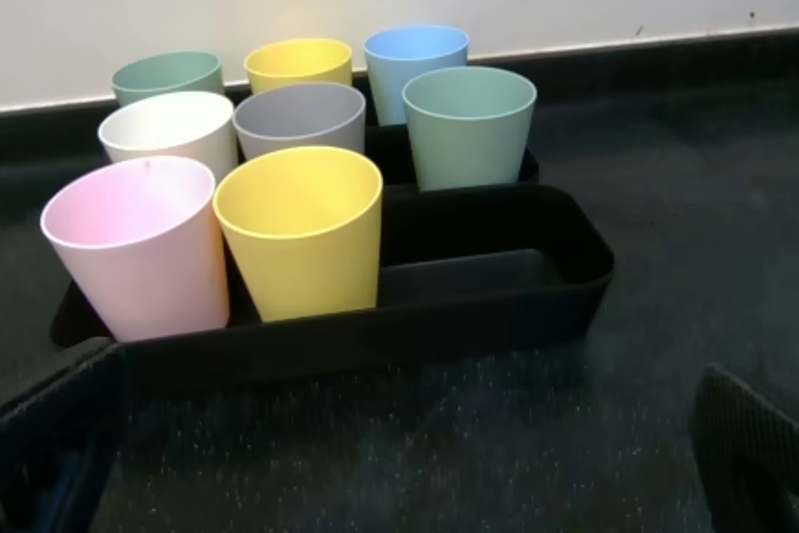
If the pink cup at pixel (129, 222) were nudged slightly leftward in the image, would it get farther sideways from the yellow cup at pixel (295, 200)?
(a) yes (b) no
(a) yes
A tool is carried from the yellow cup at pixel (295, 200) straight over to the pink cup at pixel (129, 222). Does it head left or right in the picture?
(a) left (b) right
(a) left
